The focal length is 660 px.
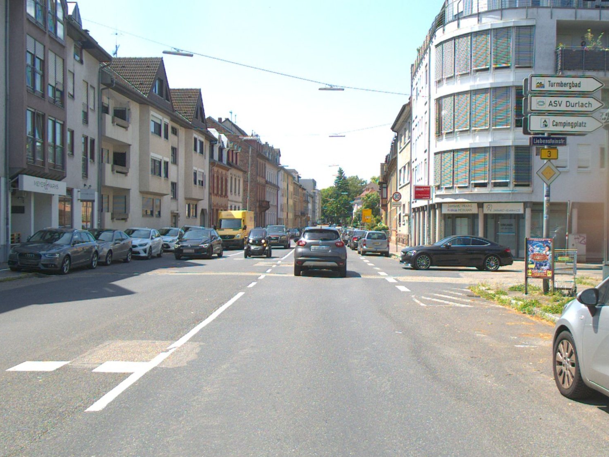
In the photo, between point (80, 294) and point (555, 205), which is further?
point (555, 205)

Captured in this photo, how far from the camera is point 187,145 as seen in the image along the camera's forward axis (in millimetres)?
57782

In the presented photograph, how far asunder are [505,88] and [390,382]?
28134mm

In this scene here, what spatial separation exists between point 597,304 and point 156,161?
45.9 meters

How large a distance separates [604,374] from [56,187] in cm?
2884

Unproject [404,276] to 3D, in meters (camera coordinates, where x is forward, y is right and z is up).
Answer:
(21.78, 3.29, -1.49)

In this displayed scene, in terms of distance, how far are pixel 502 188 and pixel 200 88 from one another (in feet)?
115

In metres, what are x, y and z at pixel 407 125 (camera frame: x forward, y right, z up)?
(51.58, 8.08, 7.71)

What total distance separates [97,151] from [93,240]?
14.6 m

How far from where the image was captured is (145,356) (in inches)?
307

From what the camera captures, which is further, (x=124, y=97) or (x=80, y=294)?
(x=124, y=97)

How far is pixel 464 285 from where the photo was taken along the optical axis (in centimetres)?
1833

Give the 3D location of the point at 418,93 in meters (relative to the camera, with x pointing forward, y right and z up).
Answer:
(44.29, 7.65, 8.66)

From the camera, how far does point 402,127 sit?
55.3 meters

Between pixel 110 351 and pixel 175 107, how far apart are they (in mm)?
52678

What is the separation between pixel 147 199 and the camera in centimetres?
4806

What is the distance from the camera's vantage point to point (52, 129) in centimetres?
3054

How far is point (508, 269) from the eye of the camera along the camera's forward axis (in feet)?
86.2

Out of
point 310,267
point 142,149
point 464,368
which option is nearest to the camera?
point 464,368

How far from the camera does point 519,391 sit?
638 centimetres

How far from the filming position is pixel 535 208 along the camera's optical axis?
32306mm

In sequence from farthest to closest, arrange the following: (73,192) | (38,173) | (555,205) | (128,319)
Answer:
1. (73,192)
2. (555,205)
3. (38,173)
4. (128,319)
